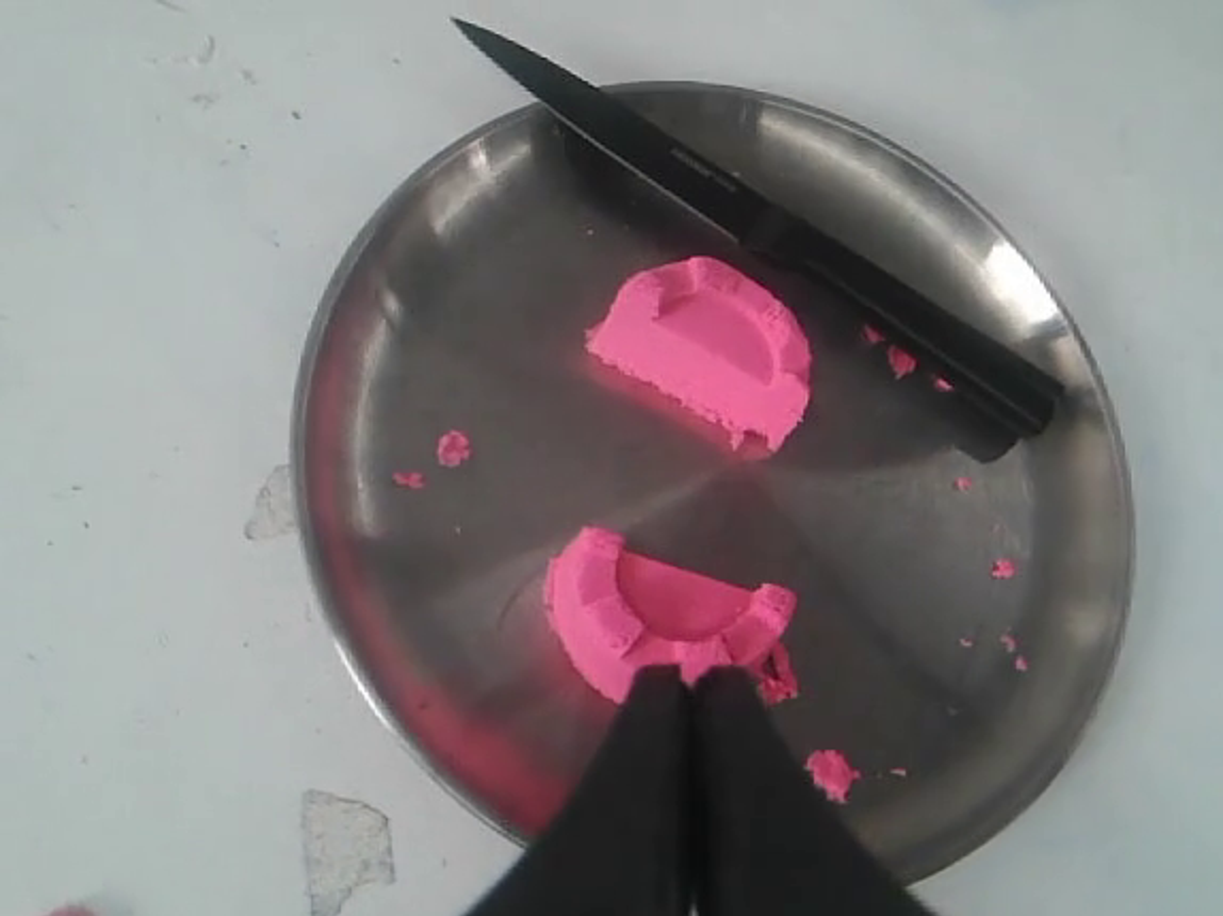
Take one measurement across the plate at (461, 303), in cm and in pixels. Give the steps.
True size ≈ 26.9 cm
Edge pixels: (295, 426), (1129, 519)
Apparent size = √((1129 − 295)² + (519 − 426)²) = 839 px
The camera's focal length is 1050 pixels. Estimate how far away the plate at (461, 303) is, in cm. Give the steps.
Distance from the camera = focal length × true size ÷ apparent size = 1050 × 26.9 ÷ 839 = 33.7 cm
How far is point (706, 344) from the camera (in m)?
0.33
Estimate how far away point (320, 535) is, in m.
0.28
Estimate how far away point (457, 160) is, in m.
0.33
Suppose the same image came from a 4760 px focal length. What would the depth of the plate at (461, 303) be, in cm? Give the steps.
Distance from the camera = focal length × true size ÷ apparent size = 4760 × 26.9 ÷ 839 = 152.6 cm
